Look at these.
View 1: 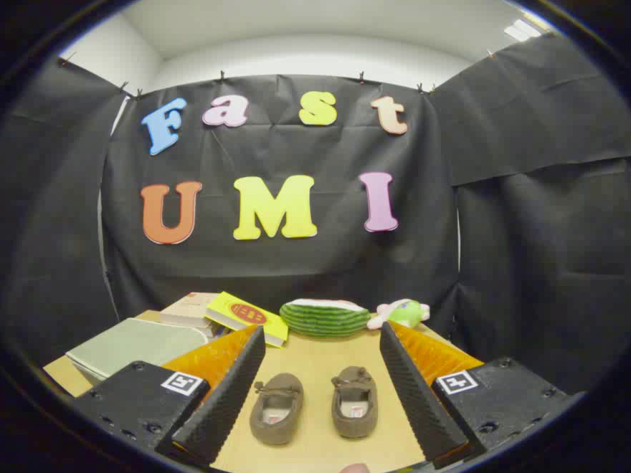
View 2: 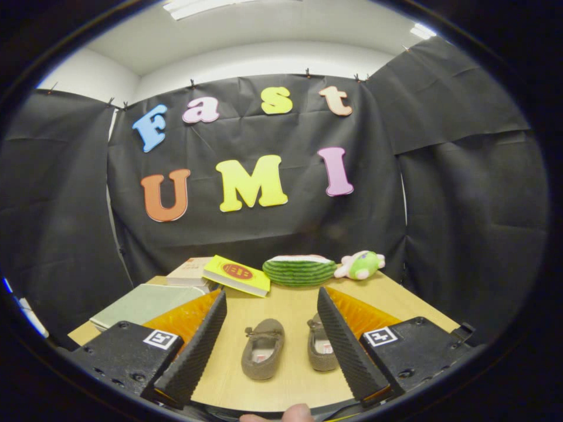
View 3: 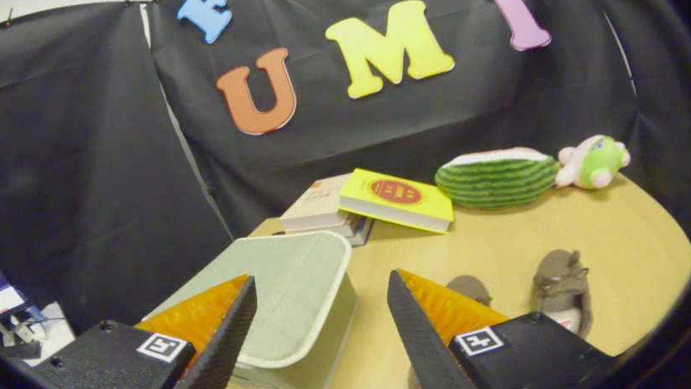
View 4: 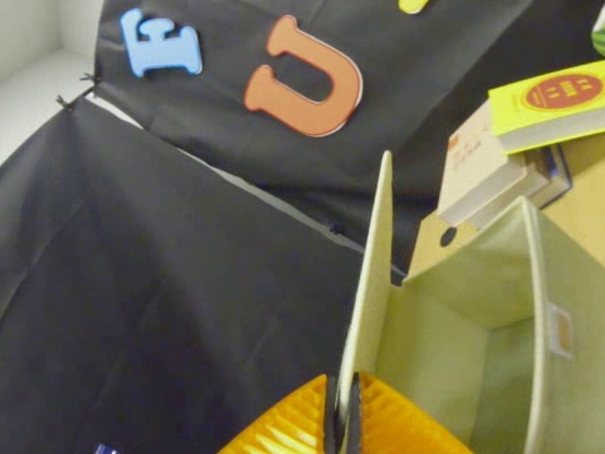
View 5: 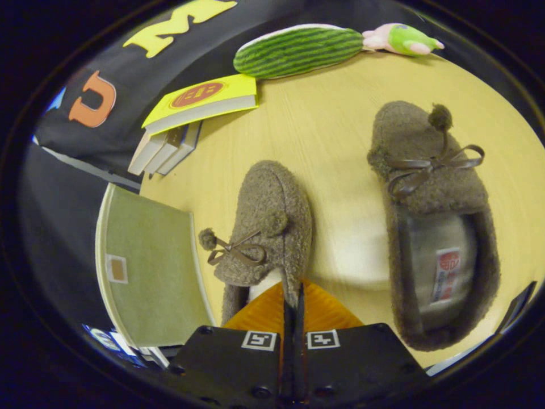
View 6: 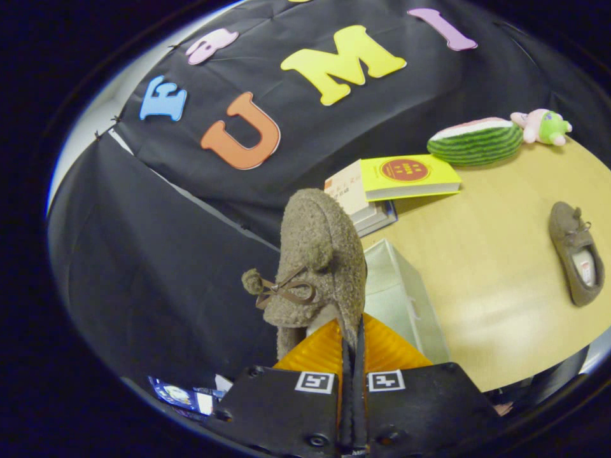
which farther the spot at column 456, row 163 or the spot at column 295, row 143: the spot at column 295, row 143
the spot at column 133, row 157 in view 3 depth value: 76.9 cm
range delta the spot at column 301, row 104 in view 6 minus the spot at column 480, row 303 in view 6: 33.2 cm
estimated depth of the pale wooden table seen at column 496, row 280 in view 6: 24.3 cm
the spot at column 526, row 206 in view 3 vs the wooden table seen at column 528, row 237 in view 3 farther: the spot at column 526, row 206 in view 3
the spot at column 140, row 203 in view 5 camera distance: 22.0 cm
